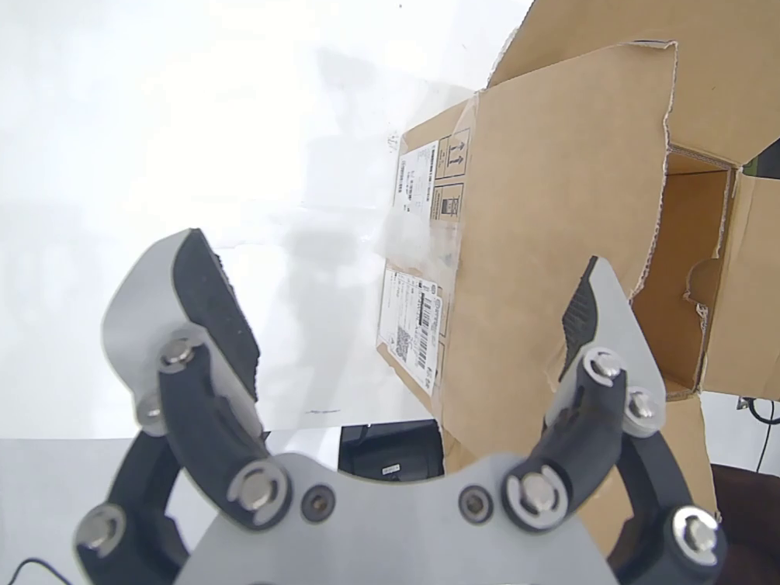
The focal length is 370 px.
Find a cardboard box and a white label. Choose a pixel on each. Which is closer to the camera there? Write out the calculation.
Cardboard box: at (653, 67), depth ≈ 14.8 cm
White label: at (416, 171), depth ≈ 34.3 cm
Depths: 14.8 < 34.3
Closer to the camera: cardboard box
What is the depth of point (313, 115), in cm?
36.5
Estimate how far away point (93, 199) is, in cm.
30.7
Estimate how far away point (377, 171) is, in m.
0.394
